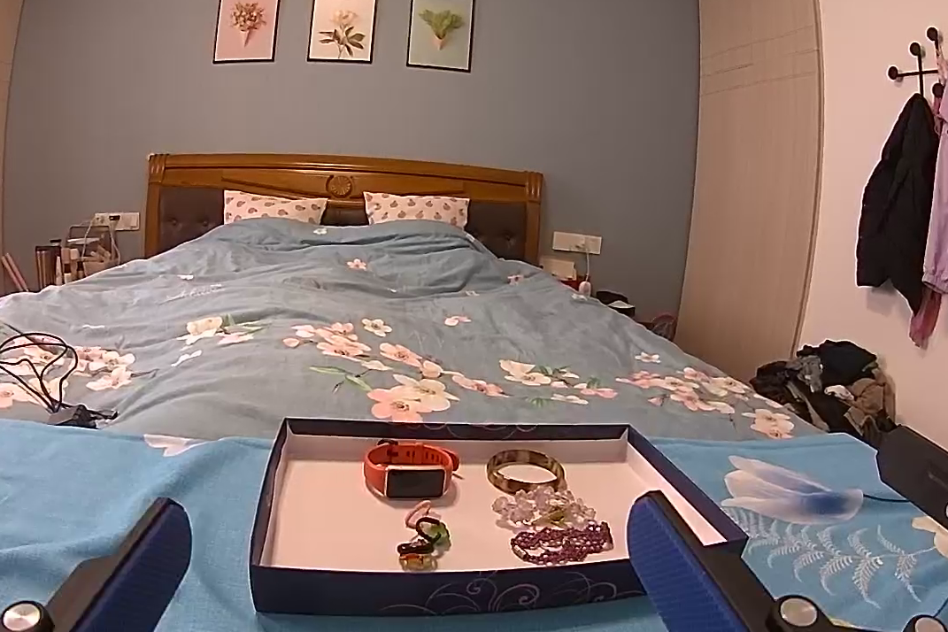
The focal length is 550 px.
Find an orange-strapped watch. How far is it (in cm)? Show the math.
Pixel: (434, 472)
Edge pixels: (363, 469), (453, 472)
Span in pixels = √((453 − 363)² + (472 − 469)²) = 90 px
True span ≈ 6.2 cm
Distance = focal length × true span / span in pixels = 550 × 6.2 / 90 = 37.9 cm
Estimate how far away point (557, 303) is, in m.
1.551
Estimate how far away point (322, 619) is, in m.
0.252
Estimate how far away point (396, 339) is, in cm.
102.6
